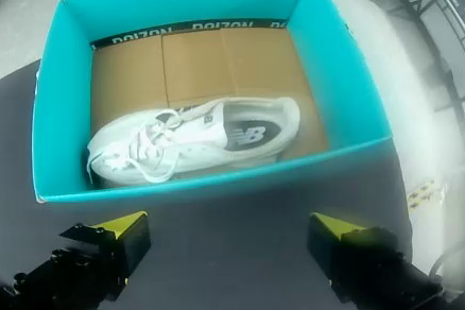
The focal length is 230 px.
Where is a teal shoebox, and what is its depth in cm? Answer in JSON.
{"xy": [148, 4], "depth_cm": 29.4}
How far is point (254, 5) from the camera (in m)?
0.349
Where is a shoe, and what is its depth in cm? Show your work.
Pixel: (150, 145)
Edge pixels: (188, 108), (198, 169)
Span in the image = √((198 − 188)² + (169 − 108)²) = 62 px
Actual span ≈ 7.1 cm
Depth = focal length × actual span / span in the image = 230 × 7.1 / 62 = 26.3 cm
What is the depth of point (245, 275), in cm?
30.4
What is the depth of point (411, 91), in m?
1.453
